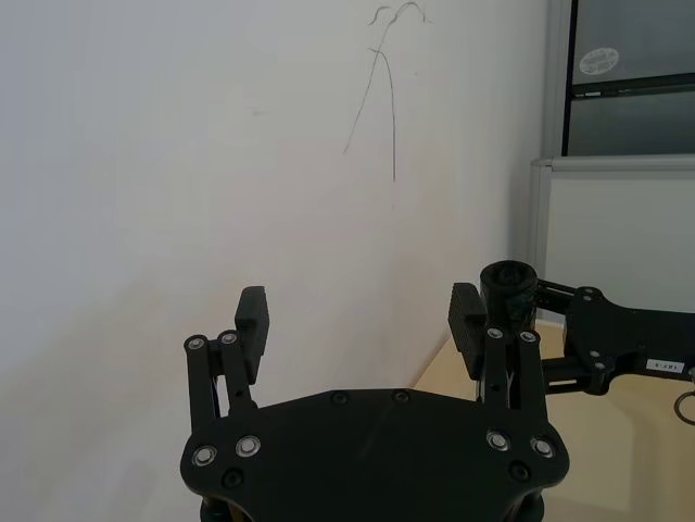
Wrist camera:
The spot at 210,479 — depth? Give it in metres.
0.103m, roughly.
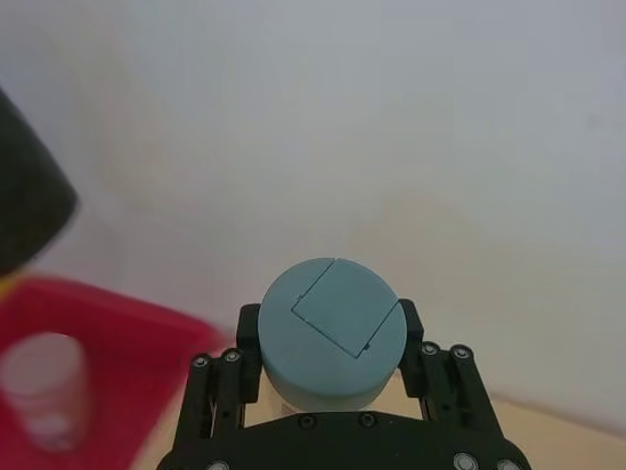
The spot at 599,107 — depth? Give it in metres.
0.209m, roughly.
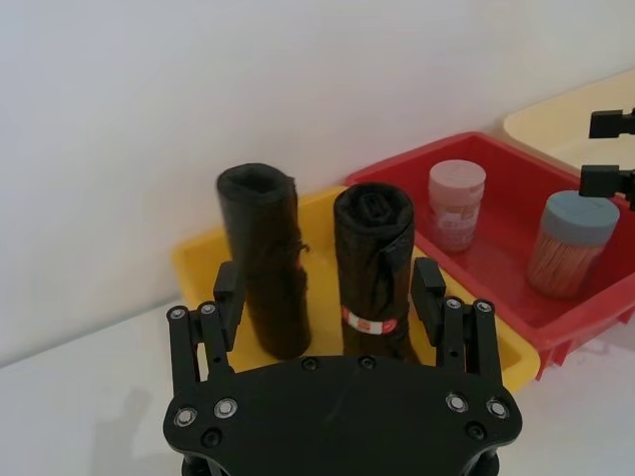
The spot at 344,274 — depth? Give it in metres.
0.221m, roughly.
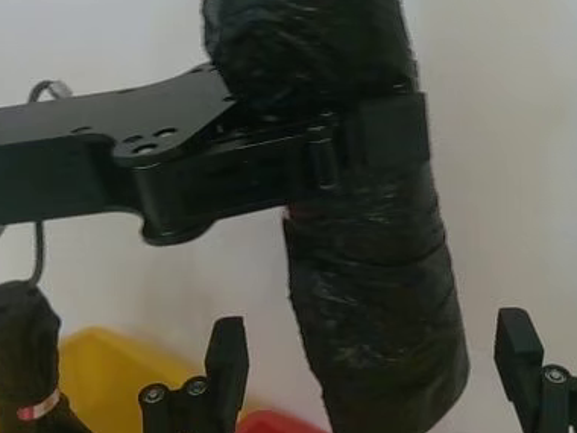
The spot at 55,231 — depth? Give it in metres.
0.561m, roughly.
